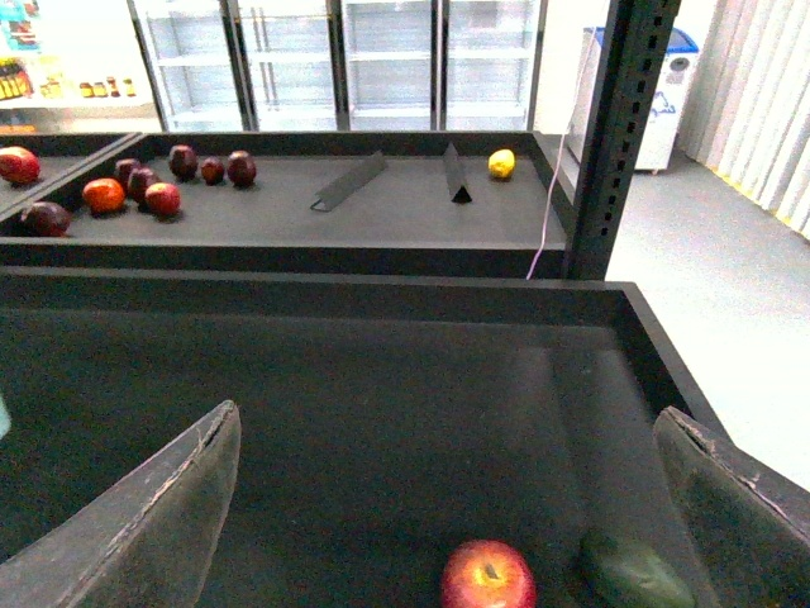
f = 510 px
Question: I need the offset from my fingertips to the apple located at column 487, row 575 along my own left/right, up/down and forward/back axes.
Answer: Right by 5.9 cm, down by 32.5 cm and forward by 17.2 cm.

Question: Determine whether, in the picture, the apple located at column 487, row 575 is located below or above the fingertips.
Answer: Below.

